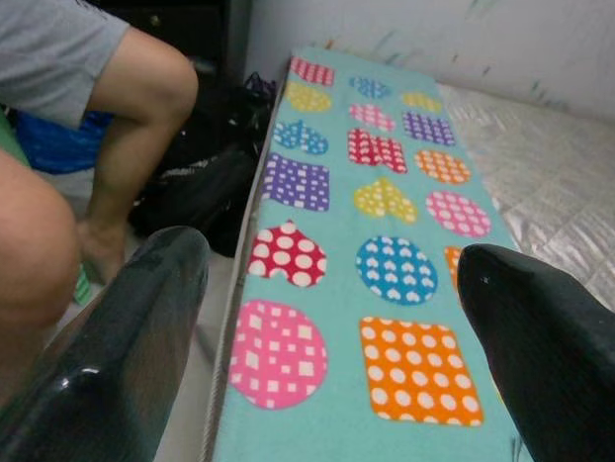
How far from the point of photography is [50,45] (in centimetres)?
57.1

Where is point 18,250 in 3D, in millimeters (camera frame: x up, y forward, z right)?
(-17, 337, -242)

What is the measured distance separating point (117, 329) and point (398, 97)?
1173mm

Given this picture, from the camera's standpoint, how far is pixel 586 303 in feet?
0.221

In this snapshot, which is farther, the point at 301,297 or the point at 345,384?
the point at 301,297

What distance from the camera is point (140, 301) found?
6.6 cm

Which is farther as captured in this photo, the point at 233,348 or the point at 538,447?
the point at 233,348

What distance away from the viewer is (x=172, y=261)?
7.9 cm

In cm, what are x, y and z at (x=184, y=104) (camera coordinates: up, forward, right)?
(22.5, 71.5, -21.9)

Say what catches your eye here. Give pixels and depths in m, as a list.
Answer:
- blanket [386, 199]: 0.755 m

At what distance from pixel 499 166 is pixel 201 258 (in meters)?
1.009

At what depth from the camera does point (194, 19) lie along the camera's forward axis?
2.997 ft

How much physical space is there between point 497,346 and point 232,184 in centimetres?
88.7

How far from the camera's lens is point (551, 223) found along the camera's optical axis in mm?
822

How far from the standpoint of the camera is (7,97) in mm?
578

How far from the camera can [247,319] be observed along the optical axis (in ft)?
1.603

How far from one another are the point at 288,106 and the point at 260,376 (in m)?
0.656

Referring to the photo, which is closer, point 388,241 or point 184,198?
point 388,241
